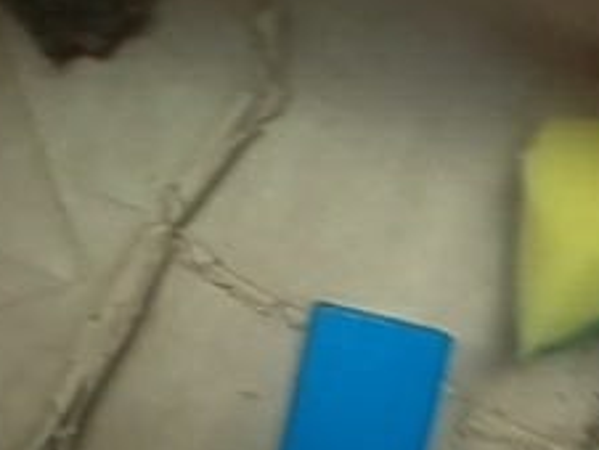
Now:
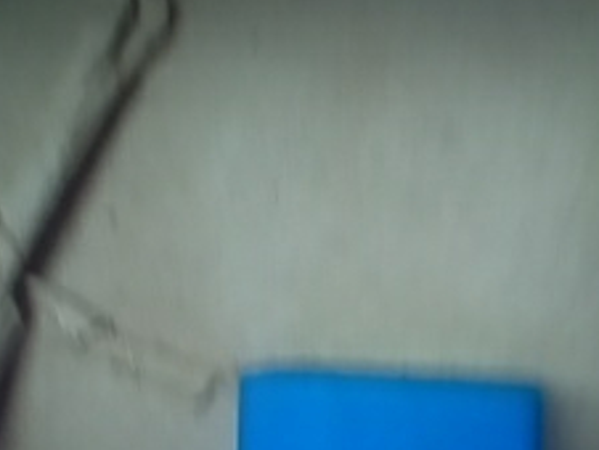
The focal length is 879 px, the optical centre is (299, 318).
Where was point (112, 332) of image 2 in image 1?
[219, 265]
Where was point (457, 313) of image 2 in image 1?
[406, 293]
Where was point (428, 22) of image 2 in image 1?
[420, 143]
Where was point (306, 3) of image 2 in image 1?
[359, 115]
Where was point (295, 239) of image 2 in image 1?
[331, 238]
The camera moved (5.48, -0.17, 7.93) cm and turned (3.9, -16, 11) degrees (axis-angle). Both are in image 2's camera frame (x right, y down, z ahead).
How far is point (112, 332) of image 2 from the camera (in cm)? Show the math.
Same point in image 1: (219, 265)
Lens distortion: small
With the camera's turn undone = (219, 265) rotated by (-3.9, 16, -11) degrees = (462, 317)
Parallax in x = 462 − 112 = 350 px
Pixels from centre = 462 − 299 = 163 px
Depth = (focal length × move right − pixels from centre × move ahead) / parallax = (879 × 5.48 − 163 × 7.93) / 350 = (4816.92 − 1292.59) / 350 = 3524.33 / 350 = 10.1 cm
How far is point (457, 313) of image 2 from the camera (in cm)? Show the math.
Same point in image 1: (406, 293)
Lens distortion: small
With the camera's turn undone = (406, 293) rotated by (-3.9, 16, -11) degrees = (668, 307)
Parallax in x = 668 − 457 = 211 px
Pixels from centre = 668 − 299 = 369 px
Depth = (focal length × move right − pixels from centre × move ahead) / parallax = (879 × 5.48 − 369 × 7.93) / 211 = (4816.92 − 2926.17) / 211 = 1890.75 / 211 = 9.0 cm
